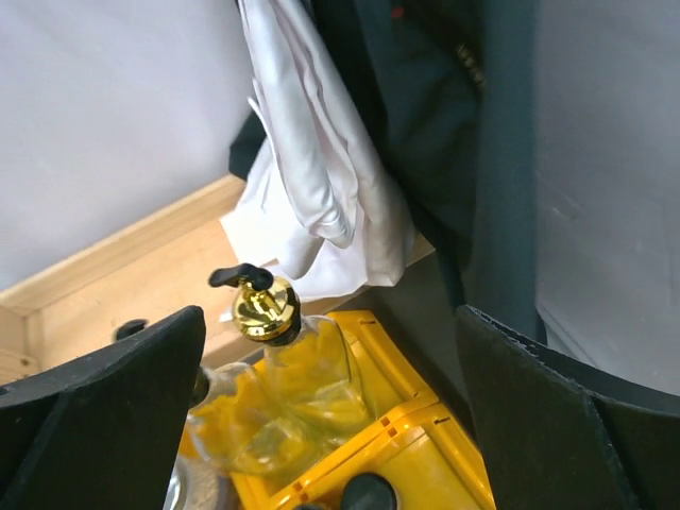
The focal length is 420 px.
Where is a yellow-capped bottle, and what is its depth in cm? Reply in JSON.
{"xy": [312, 371], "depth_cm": 26.8}
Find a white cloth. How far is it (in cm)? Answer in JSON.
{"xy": [322, 207], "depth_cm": 24.7}
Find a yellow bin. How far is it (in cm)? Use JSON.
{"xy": [417, 445], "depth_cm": 40.3}
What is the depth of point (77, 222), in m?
0.56
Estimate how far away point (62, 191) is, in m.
0.52
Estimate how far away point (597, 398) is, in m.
0.07
